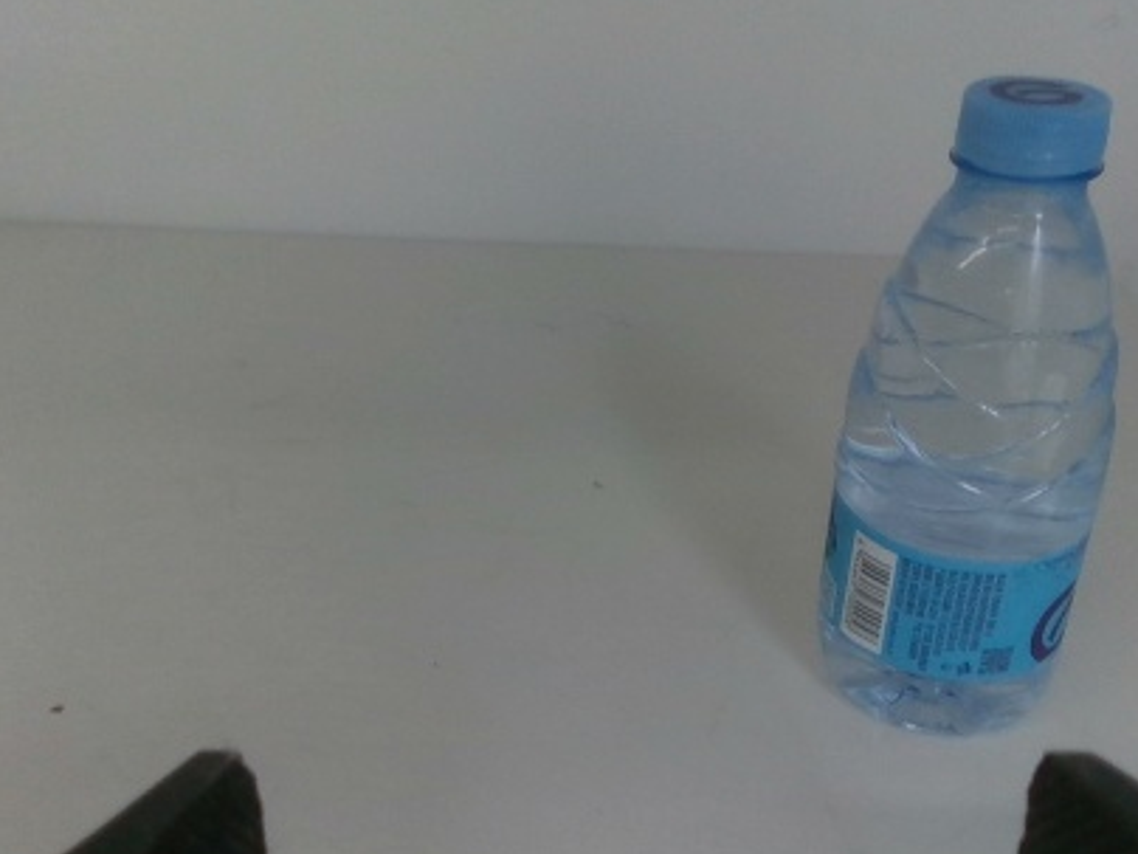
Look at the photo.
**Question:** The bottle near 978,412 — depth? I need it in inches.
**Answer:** 11.6 inches

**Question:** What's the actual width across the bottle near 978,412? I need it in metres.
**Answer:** 0.061 metres

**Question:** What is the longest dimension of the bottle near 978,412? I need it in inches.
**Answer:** 6.4 inches

